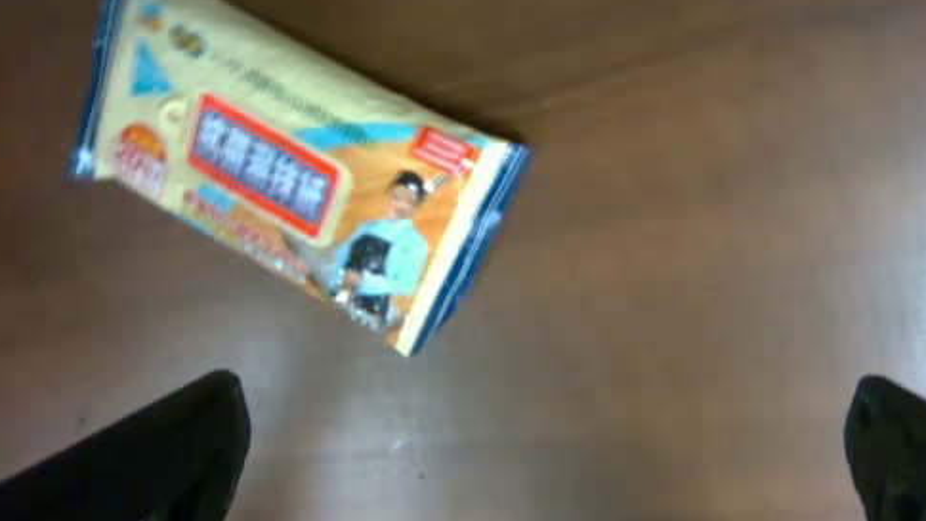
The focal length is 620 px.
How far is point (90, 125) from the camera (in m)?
0.340
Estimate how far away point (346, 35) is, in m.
0.316
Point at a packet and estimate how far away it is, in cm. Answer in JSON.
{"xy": [340, 182], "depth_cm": 30.5}
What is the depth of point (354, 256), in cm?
31.5
